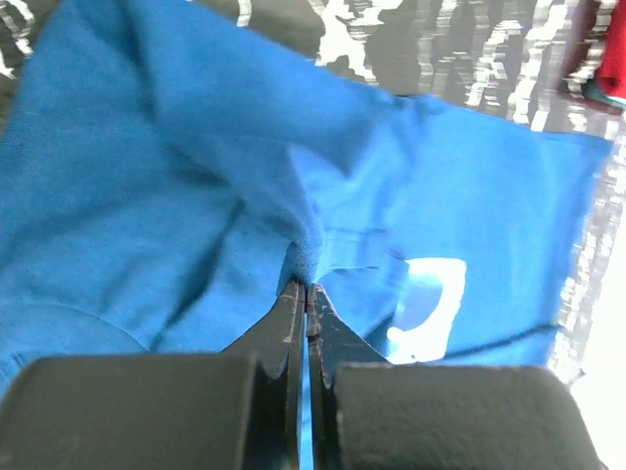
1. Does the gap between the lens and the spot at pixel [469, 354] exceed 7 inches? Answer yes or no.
yes
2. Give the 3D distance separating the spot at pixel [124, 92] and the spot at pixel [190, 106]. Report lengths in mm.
about 27 millimetres
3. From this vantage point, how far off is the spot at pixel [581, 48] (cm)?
about 40.0 centimetres
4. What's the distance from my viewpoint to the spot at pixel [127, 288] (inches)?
about 7.4 inches
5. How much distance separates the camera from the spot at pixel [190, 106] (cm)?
about 17.6 centimetres
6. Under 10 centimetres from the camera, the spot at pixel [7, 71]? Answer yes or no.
no
